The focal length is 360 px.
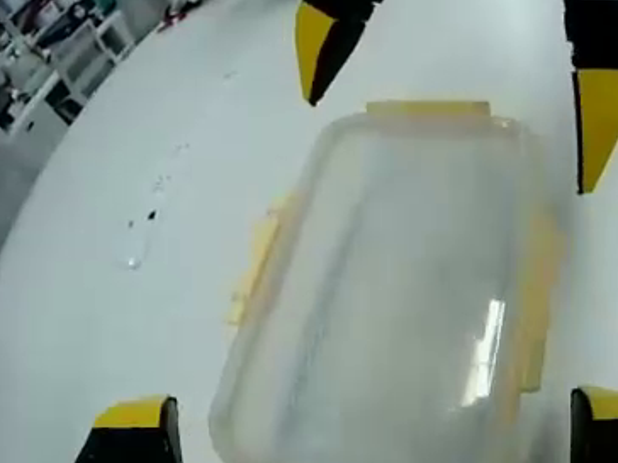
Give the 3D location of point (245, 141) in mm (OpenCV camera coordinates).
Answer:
(-61, -82, 325)

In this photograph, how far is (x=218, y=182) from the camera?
31.0cm

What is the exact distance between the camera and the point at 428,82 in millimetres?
270

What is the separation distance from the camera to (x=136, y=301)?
0.282 metres

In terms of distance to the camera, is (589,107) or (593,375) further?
(593,375)

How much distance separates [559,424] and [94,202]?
1.688 ft

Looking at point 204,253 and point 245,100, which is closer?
point 204,253

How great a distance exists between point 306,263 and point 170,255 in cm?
13.3

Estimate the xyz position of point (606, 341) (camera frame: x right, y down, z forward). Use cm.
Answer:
(14.6, 5.7, 12.8)

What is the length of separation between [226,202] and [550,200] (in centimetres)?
23.8

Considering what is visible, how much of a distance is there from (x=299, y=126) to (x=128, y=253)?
0.663 feet

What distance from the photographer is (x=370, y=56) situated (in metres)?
0.322

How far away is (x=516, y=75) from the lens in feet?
0.780

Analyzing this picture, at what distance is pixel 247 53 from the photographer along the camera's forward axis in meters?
0.443

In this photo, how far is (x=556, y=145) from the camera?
7.61 inches

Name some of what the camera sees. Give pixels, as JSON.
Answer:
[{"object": "clear plastic food container", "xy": [393, 316]}]

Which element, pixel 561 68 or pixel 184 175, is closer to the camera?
pixel 561 68

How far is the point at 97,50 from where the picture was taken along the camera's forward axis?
2.129 metres
